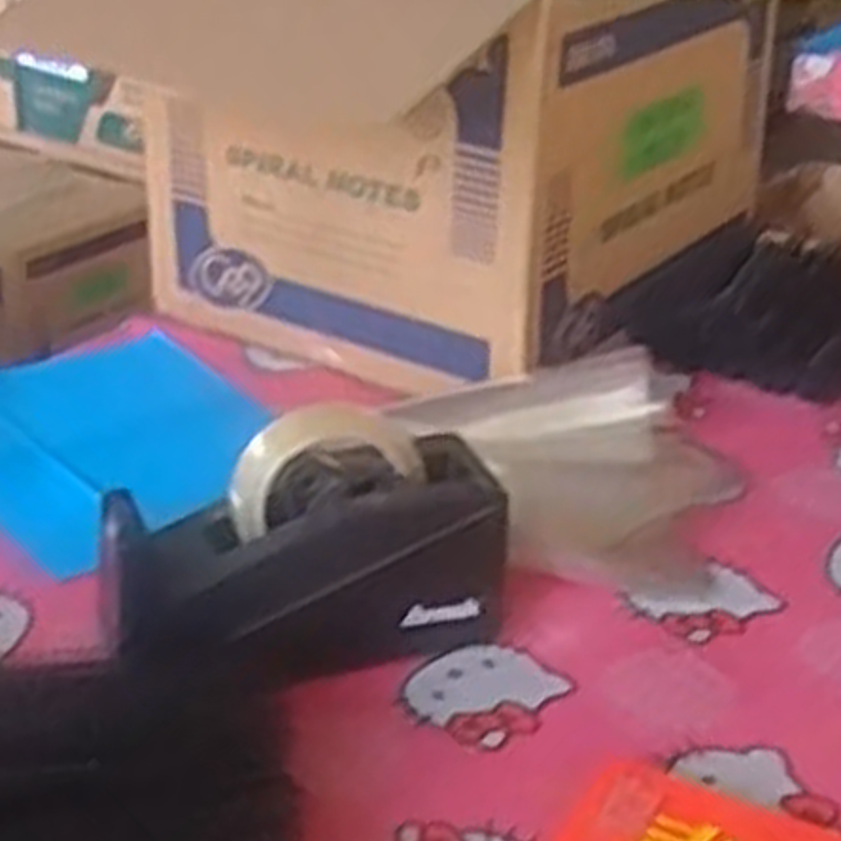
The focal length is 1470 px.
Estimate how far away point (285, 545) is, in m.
0.698
